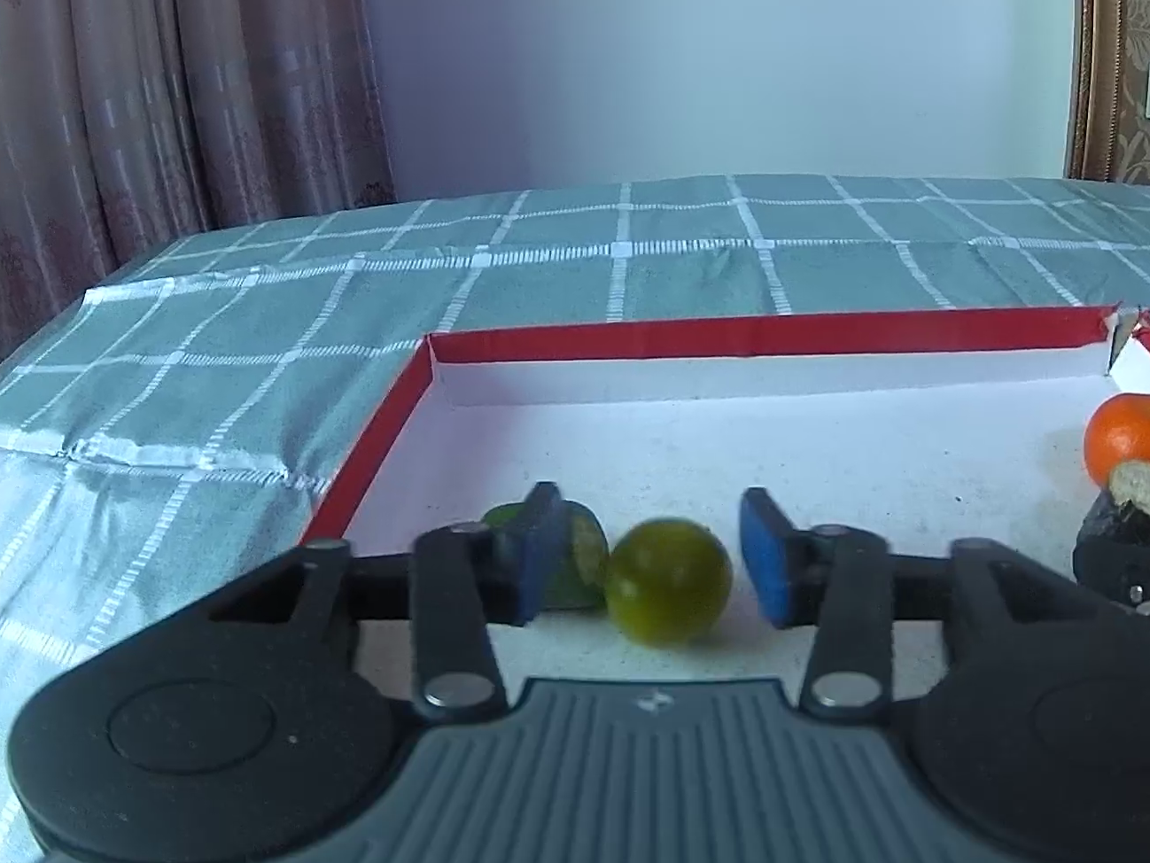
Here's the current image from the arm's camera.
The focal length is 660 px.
Would a line sliding down from the top of the photo reach the green round fruit at (x=667, y=582) before the orange mandarin at (x=1137, y=439)?
no

Which way should I push the orange mandarin at (x=1137, y=439) to get it closer to the green round fruit at (x=667, y=582): left or right, from the camera's view?
left

Which side of the orange mandarin at (x=1137, y=439), left or right in the camera view, faces away from the green round fruit at (x=667, y=582)?
right

